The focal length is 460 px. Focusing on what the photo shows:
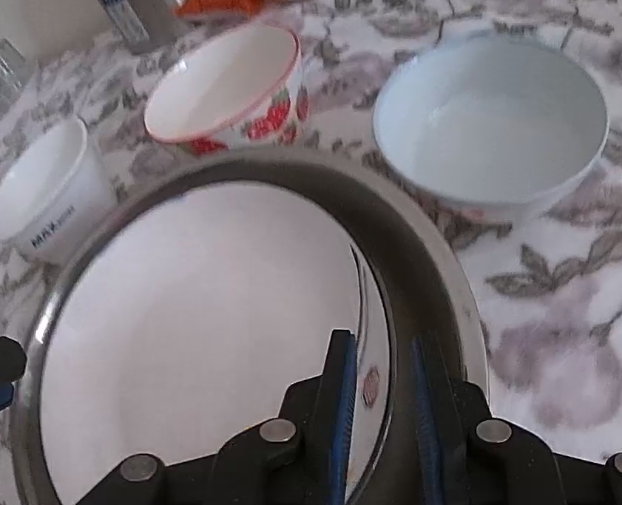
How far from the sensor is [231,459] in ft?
0.224

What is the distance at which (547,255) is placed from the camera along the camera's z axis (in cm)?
20.0

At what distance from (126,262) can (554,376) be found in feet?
0.709

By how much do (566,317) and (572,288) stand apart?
1.5cm

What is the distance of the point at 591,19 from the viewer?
0.266 m

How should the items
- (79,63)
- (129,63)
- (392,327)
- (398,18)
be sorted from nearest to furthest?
(392,327), (398,18), (129,63), (79,63)

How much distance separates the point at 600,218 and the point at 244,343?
183 millimetres

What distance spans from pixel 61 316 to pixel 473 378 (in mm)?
206

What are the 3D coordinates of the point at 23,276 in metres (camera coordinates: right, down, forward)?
(-0.261, 0.025, 0.351)

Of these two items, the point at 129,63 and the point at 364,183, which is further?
the point at 129,63

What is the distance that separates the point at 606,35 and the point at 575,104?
13.7 centimetres

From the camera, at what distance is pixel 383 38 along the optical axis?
0.330m

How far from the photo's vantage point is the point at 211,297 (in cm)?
21.5

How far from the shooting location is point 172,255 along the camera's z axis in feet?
0.746

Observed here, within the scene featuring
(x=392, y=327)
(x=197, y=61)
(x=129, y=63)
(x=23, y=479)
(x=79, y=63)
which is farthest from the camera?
(x=79, y=63)

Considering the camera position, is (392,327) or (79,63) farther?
(79,63)

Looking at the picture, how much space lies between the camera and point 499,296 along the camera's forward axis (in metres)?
0.200

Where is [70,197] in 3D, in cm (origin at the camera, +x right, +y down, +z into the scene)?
(-17.1, -3.5, 28.7)

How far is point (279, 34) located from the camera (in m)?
0.282

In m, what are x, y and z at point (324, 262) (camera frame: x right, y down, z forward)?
(0.005, 0.004, 0.185)

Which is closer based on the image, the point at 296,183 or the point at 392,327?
the point at 392,327

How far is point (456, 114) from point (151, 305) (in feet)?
0.630

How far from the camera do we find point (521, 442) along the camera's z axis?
0.068 m
